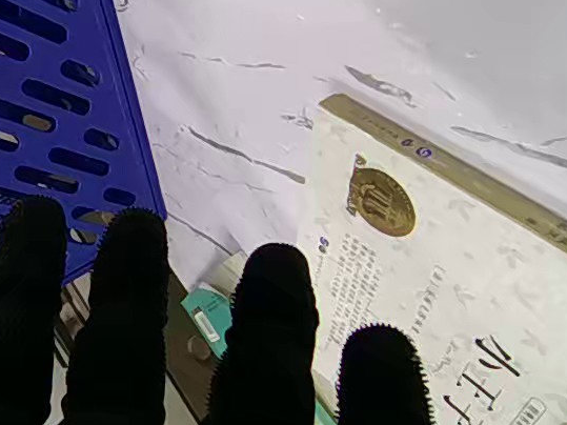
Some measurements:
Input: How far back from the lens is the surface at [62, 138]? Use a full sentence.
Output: Relative to the camera, the surface at [62, 138] sits at a depth of 12.8 inches.
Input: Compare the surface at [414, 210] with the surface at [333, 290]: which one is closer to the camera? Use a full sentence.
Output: Between the surface at [414, 210] and the surface at [333, 290], the one more in the foreground is the surface at [414, 210].
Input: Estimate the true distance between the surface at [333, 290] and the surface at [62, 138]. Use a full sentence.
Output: The distance from the surface at [333, 290] to the surface at [62, 138] is 7.0 inches.
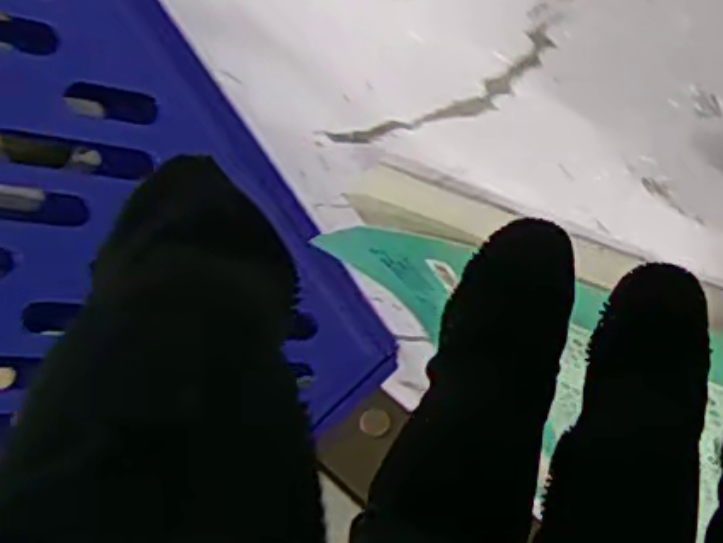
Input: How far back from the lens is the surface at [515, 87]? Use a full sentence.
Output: Relative to the camera, the surface at [515, 87] sits at a depth of 7.2 inches.
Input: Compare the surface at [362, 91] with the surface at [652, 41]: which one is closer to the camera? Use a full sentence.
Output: Between the surface at [362, 91] and the surface at [652, 41], the one more in the foreground is the surface at [652, 41].
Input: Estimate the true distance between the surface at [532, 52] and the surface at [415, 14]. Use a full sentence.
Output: The distance from the surface at [532, 52] to the surface at [415, 14] is 1.4 inches.
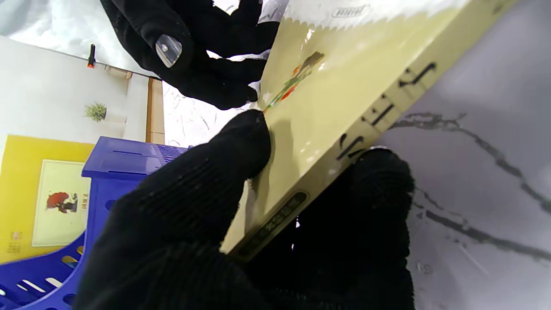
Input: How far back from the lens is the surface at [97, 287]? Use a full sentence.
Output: Relative to the camera, the surface at [97, 287] sits at a depth of 2.0 inches.
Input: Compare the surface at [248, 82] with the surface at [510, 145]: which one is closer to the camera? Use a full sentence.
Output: Between the surface at [248, 82] and the surface at [510, 145], the one more in the foreground is the surface at [510, 145].
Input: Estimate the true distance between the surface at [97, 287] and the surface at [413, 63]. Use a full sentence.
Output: The distance from the surface at [97, 287] to the surface at [413, 63] is 3.7 inches.
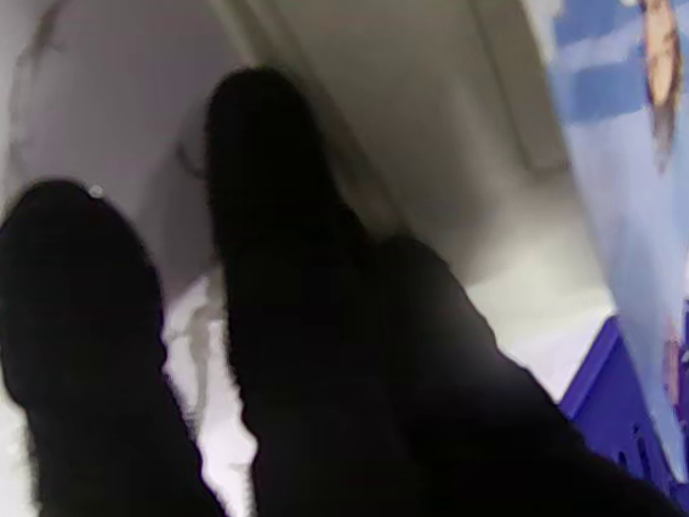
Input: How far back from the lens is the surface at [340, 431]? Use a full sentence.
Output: Relative to the camera, the surface at [340, 431] sits at a depth of 3.1 inches.
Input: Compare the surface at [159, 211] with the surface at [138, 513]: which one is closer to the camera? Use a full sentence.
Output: Between the surface at [159, 211] and the surface at [138, 513], the one more in the foreground is the surface at [138, 513].
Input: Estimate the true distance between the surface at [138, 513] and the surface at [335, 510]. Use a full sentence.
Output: The distance from the surface at [138, 513] to the surface at [335, 510] is 0.9 inches.
